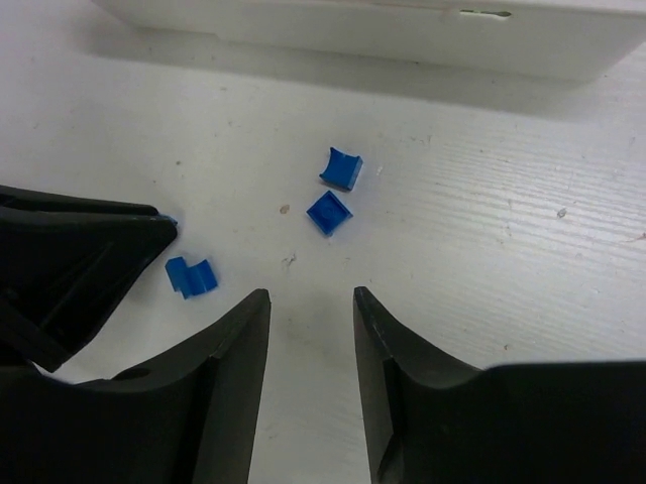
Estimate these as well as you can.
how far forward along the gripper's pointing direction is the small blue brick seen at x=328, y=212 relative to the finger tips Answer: Close to 0.055 m.
